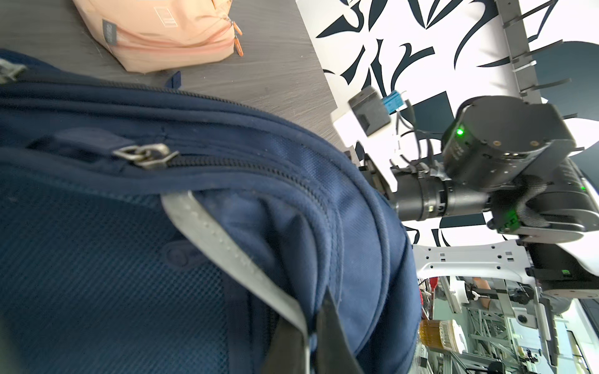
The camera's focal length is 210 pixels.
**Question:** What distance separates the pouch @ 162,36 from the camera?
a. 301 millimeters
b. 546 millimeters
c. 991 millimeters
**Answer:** a

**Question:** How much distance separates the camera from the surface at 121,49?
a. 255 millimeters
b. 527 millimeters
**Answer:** a

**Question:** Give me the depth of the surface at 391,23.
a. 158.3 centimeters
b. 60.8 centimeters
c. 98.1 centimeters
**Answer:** b

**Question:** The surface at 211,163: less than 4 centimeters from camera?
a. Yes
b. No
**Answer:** b

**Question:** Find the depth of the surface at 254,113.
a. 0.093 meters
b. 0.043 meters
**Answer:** a

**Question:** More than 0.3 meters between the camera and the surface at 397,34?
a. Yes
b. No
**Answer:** a

